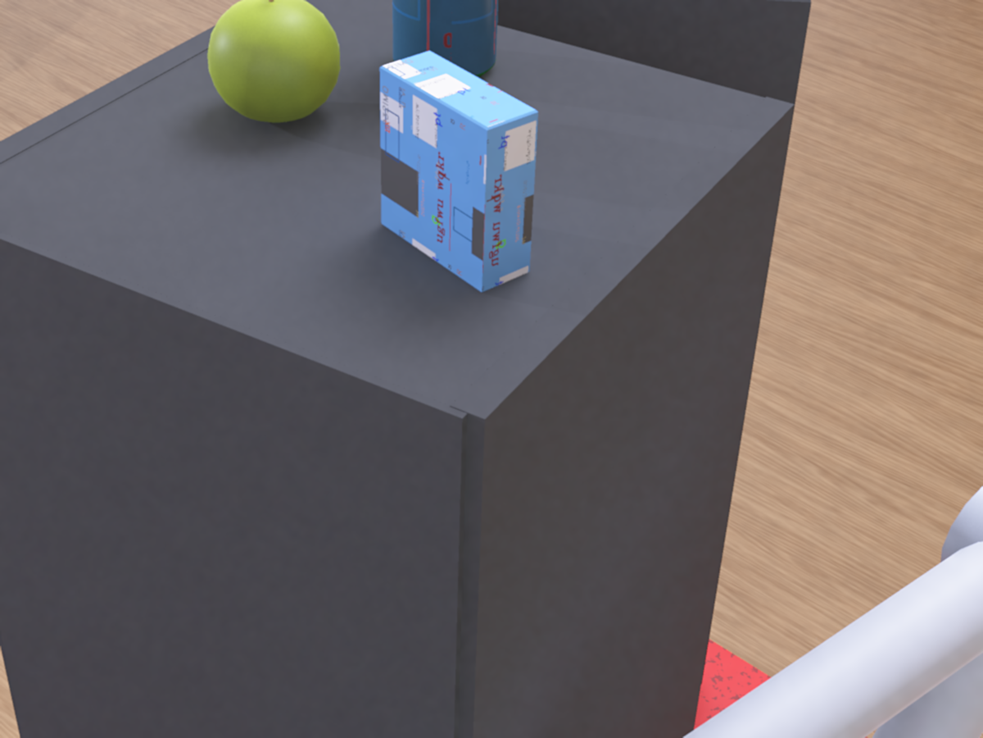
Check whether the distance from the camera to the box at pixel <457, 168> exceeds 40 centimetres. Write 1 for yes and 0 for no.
1

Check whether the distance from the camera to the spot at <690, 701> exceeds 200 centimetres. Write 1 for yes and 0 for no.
0

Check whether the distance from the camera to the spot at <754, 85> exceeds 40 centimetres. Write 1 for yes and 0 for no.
1

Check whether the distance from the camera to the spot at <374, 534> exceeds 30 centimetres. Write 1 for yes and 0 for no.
1

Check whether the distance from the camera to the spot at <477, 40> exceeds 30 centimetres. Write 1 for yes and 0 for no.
1

